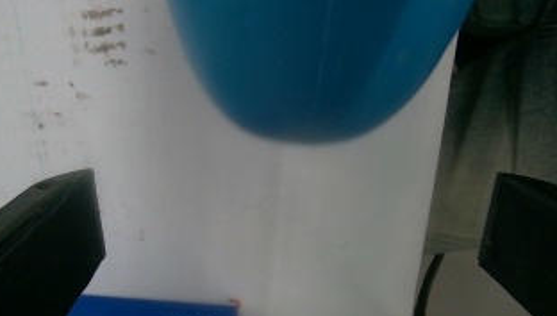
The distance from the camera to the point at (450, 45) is 10.5 in.
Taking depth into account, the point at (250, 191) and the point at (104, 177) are 4.5 in apart.
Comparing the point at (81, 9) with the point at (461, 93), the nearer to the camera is the point at (81, 9).
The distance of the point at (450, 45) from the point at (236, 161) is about 6.5 in.
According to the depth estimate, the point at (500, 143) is 15.9 in from the camera.
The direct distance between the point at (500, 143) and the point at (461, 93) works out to 2.7 in.
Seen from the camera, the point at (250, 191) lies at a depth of 11.5 in.
